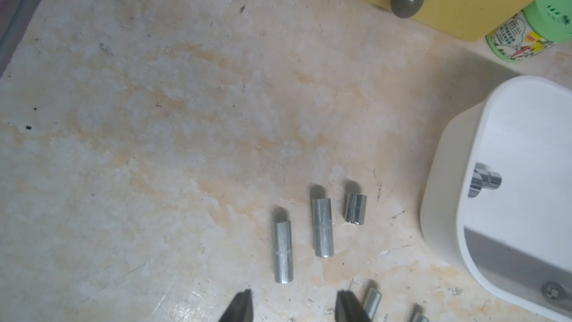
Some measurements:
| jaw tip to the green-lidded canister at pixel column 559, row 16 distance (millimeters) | 317 |
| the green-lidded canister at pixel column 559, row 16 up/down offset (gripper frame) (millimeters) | up 102 |
